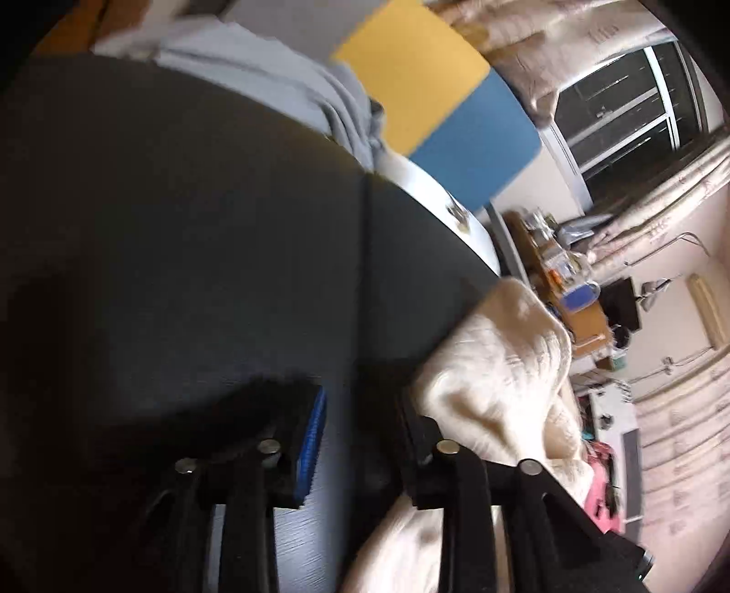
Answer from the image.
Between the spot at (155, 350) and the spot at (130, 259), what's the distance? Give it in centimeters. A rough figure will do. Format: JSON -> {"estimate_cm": 5}
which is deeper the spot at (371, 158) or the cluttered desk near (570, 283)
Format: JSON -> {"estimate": "cluttered desk near (570, 283)"}
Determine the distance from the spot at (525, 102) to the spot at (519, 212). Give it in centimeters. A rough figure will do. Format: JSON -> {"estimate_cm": 76}
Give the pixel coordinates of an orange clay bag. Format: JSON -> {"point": null}
